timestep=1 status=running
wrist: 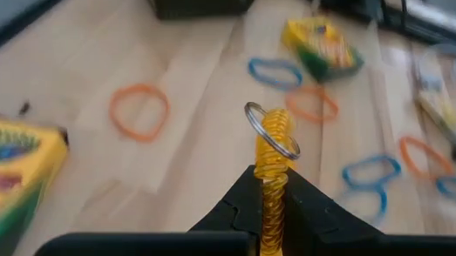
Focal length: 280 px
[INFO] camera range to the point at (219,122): 288 mm
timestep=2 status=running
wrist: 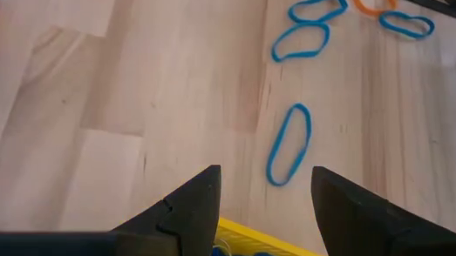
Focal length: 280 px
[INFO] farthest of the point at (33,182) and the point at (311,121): The point at (311,121)
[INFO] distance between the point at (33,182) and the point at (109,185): 49 mm
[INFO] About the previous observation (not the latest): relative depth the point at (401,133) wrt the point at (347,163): 45 mm
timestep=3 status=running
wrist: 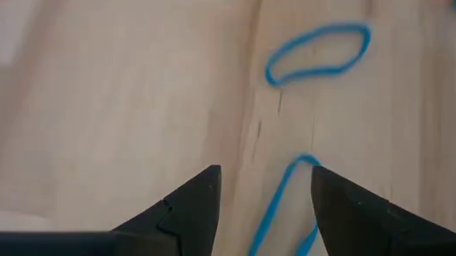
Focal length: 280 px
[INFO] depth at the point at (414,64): 182 mm
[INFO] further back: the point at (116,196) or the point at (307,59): The point at (307,59)
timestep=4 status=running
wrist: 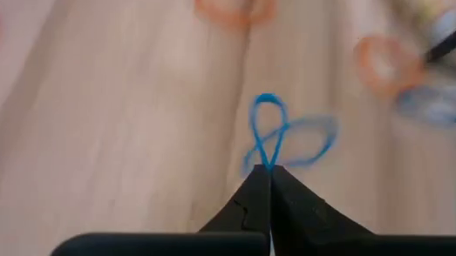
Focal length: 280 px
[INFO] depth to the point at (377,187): 203 mm
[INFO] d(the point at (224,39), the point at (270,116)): 70 mm
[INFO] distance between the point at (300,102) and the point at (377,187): 86 mm
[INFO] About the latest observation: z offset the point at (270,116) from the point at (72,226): 47 mm
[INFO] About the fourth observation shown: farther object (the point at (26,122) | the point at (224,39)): The point at (224,39)
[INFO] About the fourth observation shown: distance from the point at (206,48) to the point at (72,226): 143 mm
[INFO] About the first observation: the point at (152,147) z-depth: 257 mm
